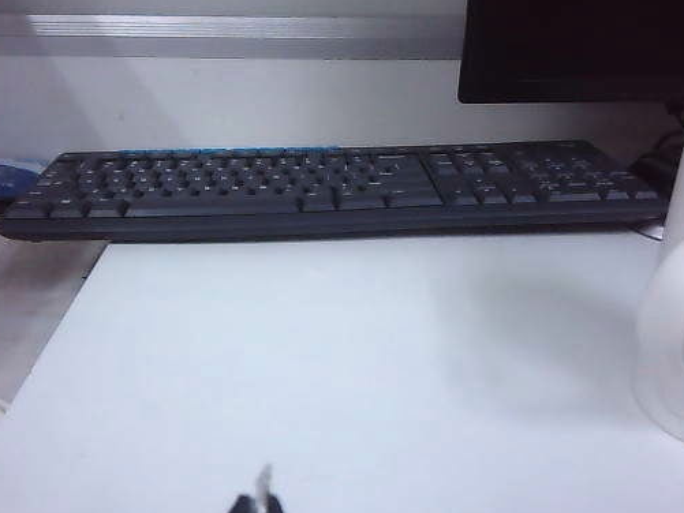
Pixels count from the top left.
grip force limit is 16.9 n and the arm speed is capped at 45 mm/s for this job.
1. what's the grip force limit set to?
16.9 n
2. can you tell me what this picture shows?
a dark keyboard lies across the far side of a white surface, with part of a black screen at the upper right and a white rounded object at the right edge.
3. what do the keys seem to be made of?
plastic, by the look of it
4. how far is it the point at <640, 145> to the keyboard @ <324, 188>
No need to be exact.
0.38m
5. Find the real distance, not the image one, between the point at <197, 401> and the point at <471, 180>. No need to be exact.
0.26m
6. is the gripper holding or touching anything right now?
nothing that i can see
